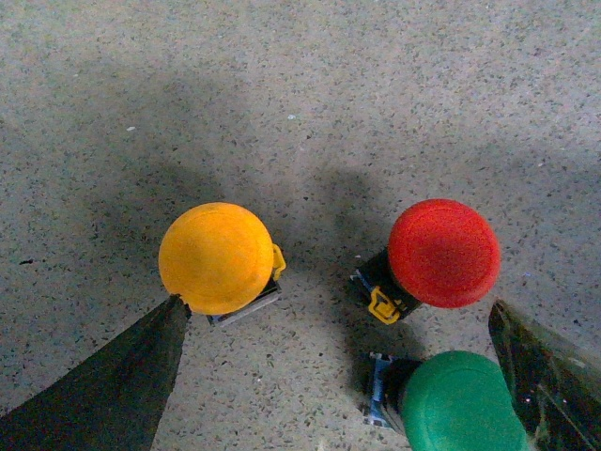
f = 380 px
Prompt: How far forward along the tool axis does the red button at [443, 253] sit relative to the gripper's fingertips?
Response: 2.5 centimeters

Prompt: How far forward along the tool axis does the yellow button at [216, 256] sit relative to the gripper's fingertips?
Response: 2.1 centimeters

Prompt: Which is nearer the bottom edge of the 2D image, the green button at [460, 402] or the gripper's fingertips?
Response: The green button at [460, 402]

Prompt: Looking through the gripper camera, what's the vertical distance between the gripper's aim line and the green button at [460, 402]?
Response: Down by 2.3 centimeters

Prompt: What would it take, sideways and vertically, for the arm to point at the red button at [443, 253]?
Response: Right by 3.8 centimeters / up by 0.2 centimeters

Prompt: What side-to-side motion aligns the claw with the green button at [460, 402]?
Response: Right by 3.5 centimeters

